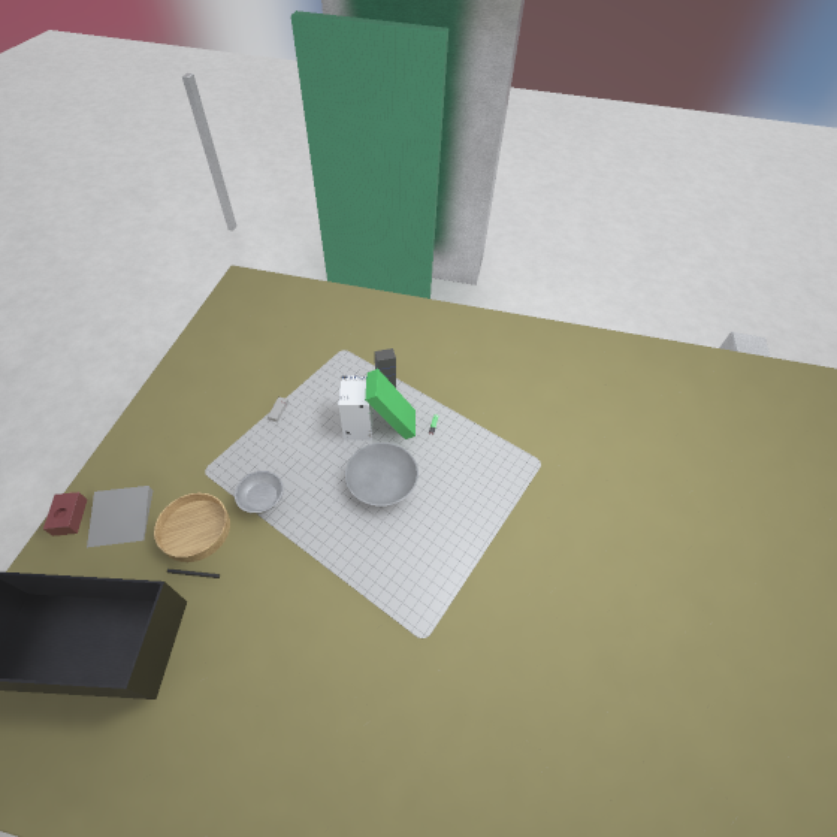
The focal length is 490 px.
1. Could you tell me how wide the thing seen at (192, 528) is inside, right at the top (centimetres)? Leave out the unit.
10.8
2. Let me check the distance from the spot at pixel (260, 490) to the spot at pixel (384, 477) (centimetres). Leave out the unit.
21.6
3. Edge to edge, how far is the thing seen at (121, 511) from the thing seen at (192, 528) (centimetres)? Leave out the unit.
2.5
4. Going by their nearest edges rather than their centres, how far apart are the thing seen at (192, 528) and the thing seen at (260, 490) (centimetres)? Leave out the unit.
1.9
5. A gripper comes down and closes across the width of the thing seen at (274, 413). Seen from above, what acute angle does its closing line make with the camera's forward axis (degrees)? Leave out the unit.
76
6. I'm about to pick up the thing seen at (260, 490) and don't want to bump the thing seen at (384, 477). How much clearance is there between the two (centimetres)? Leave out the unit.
10.5
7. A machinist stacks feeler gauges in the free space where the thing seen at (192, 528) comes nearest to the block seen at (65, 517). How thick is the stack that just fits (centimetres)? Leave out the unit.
13.3
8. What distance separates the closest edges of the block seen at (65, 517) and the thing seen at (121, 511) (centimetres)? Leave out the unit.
1.9
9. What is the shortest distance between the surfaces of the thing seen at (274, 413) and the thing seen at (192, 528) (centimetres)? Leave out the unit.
18.4
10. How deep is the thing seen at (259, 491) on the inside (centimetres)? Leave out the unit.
1.8
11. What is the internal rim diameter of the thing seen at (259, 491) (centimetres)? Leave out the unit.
7.5
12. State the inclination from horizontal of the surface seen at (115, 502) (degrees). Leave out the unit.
12
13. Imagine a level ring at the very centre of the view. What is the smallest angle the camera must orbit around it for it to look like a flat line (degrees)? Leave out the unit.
53
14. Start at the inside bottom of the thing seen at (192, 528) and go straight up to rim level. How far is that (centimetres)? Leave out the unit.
2.2
